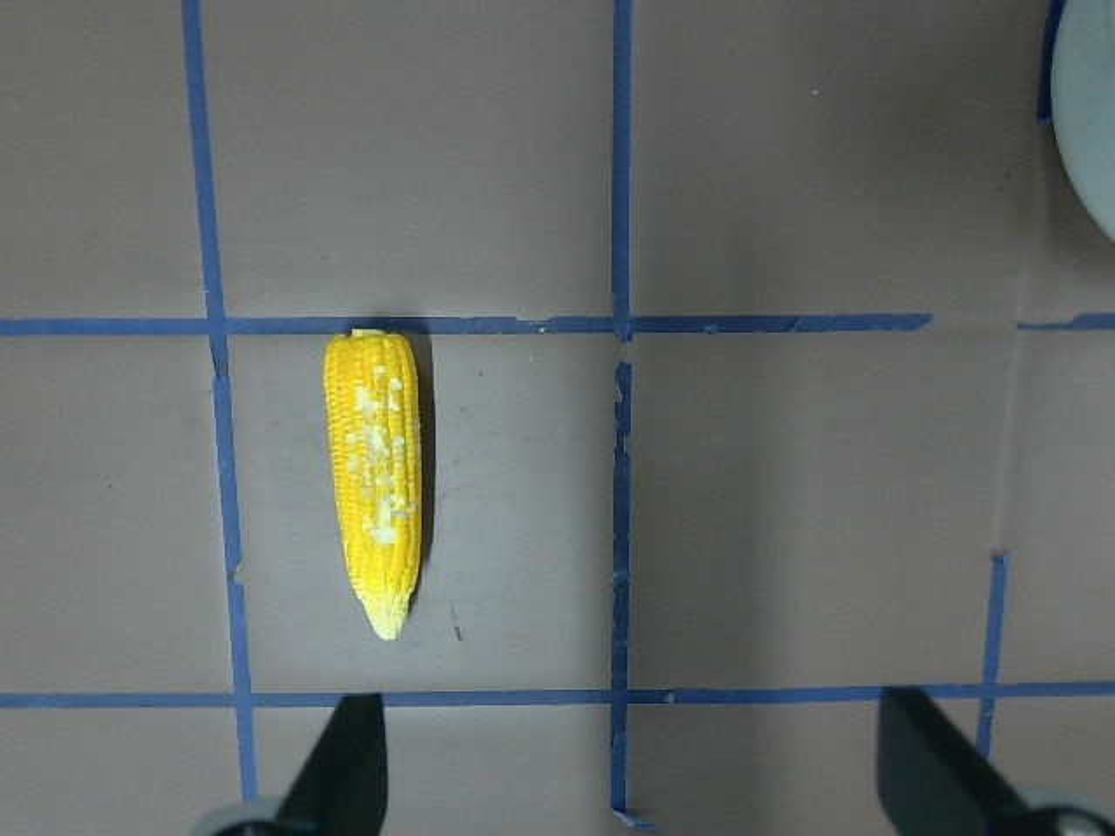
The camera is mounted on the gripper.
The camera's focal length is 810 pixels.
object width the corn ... 4.8 centimetres
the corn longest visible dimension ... 18.2 centimetres
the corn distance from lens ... 43.4 centimetres
